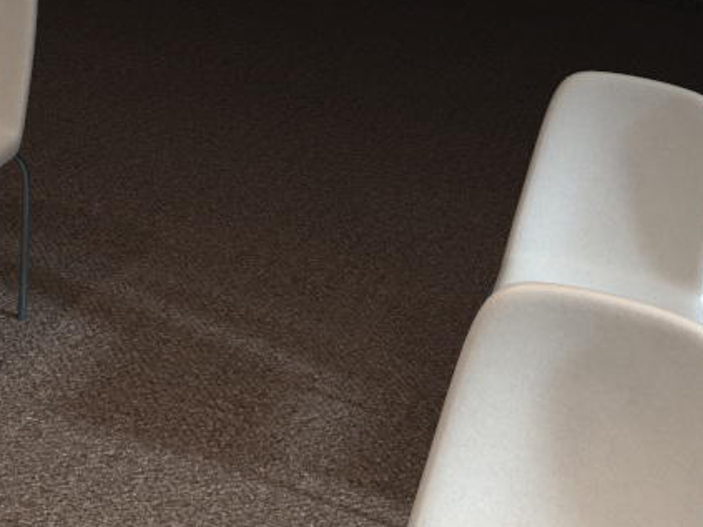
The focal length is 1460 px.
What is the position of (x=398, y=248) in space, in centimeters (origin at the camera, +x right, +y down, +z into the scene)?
(14, -5, 435)

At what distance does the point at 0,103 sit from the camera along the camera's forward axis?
339cm

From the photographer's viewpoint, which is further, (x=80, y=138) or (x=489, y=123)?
(x=489, y=123)

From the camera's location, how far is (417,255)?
4.32 metres

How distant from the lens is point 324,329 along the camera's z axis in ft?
12.5

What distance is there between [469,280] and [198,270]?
2.56 ft

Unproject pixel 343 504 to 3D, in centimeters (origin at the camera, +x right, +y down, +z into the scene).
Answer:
(-2, 48, 311)

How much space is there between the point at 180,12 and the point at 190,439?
3.45 m

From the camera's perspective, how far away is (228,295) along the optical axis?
12.8 feet

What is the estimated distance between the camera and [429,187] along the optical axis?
15.9 feet

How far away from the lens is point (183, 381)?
136 inches

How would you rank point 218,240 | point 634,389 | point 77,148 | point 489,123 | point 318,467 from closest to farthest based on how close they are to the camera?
point 634,389 < point 318,467 < point 218,240 < point 77,148 < point 489,123

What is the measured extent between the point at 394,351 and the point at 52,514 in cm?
110

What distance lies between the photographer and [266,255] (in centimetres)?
416

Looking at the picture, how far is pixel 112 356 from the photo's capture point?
3513 millimetres

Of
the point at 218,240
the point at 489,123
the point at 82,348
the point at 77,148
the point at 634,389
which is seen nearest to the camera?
the point at 634,389

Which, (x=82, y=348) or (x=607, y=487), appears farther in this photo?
(x=82, y=348)

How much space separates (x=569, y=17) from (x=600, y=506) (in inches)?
220

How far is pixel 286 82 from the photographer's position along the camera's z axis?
5650 millimetres

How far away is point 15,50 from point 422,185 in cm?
182

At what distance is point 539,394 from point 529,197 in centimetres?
112

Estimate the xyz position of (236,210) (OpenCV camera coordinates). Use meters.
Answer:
(-0.34, -0.16, 4.42)
